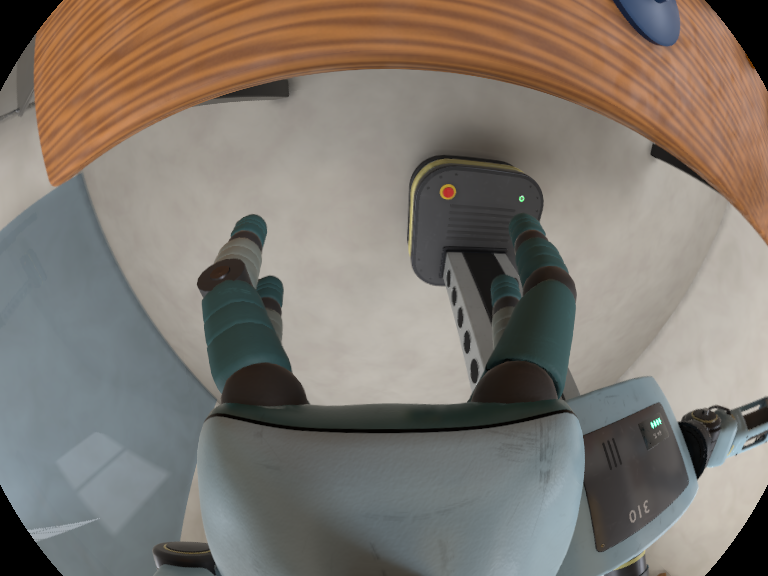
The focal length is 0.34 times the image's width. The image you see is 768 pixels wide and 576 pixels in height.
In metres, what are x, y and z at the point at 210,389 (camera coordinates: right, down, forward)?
(-1.784, 1.044, 2.120)

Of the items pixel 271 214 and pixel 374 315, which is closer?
pixel 271 214

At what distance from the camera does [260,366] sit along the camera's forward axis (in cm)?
4.7

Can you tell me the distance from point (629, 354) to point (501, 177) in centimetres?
271.7

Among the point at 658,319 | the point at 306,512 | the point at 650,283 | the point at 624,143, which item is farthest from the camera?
the point at 658,319

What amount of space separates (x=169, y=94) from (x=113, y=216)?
5.590 feet

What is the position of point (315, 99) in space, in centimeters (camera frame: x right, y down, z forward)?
(-23.7, -65.2, 71.4)

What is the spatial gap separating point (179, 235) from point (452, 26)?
145.0 cm

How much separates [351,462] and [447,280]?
80.8 centimetres

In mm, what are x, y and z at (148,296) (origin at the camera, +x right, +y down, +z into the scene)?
(-1671, 60, 1310)

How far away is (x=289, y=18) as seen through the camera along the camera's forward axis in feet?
0.278

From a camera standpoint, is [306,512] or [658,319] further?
[658,319]

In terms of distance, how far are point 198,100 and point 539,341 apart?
0.782ft

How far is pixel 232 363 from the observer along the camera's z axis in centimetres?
4.6

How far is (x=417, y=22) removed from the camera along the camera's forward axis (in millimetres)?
90

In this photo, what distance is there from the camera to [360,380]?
1.801 metres

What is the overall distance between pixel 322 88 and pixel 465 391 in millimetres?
2158

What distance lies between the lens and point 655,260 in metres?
1.079

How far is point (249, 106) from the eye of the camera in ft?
2.307

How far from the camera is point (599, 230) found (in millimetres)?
996

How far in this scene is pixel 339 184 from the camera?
0.926 meters

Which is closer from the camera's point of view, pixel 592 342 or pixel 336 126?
pixel 336 126

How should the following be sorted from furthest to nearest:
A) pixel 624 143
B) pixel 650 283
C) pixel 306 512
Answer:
pixel 650 283 → pixel 624 143 → pixel 306 512
